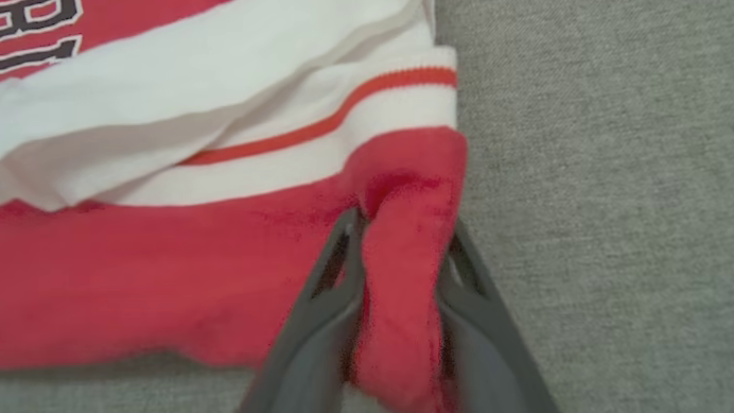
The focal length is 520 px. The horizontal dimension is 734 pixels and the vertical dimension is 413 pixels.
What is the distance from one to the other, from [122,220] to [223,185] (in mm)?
30

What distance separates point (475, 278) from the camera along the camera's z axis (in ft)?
0.27

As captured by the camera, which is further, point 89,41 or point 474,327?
point 89,41

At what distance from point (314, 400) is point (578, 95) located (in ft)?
0.34

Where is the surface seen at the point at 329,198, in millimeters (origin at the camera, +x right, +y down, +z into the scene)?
(-8, -2, 119)

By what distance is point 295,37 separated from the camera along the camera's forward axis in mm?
124

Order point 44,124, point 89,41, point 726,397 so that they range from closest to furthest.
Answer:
point 726,397 → point 44,124 → point 89,41

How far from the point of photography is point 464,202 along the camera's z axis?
0.13 m

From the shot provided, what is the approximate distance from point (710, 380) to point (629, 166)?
0.05m

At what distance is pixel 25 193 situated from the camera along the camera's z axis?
0.442 feet

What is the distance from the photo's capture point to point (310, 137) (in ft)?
0.40

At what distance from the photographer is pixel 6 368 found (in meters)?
0.14

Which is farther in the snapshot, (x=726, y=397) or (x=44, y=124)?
(x=44, y=124)

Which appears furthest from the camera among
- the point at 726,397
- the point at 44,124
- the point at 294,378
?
the point at 44,124

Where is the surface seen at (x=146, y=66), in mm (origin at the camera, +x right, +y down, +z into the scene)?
(-56, -35, 132)

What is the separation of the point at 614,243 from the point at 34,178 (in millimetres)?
140

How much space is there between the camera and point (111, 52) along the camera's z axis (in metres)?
0.14

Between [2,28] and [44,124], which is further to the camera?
[2,28]

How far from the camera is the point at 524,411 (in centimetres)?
6.0

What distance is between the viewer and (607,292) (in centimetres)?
11.2

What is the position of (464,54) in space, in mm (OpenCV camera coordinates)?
(28, -43, 146)

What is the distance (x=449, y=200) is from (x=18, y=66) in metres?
0.18

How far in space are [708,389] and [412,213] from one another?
68mm
